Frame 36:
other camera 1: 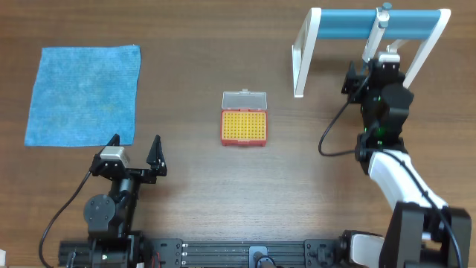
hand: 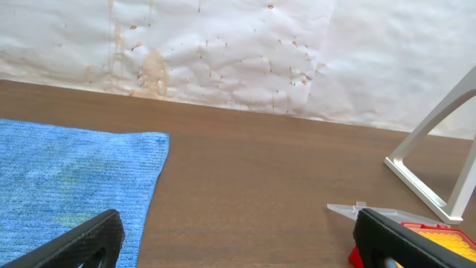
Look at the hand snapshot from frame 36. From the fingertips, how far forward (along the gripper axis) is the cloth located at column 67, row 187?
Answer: 16.3 centimetres
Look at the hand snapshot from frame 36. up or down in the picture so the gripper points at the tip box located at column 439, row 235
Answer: down
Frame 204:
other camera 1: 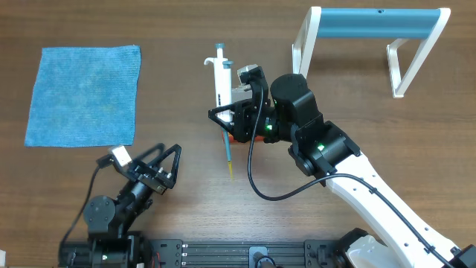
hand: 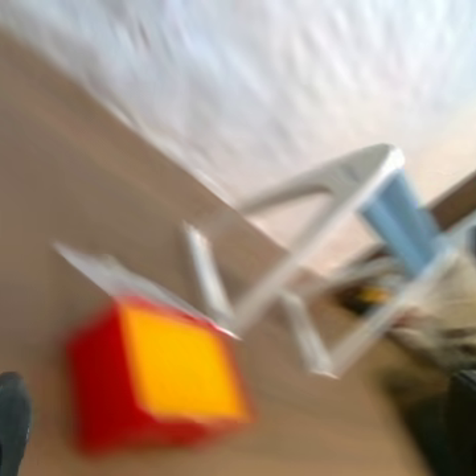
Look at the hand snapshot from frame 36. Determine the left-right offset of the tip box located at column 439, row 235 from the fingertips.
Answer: right by 22.7 centimetres
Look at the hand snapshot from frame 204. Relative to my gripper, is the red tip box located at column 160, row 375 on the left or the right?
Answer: left
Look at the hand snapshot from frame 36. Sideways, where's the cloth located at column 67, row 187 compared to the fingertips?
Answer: left by 22.5 centimetres
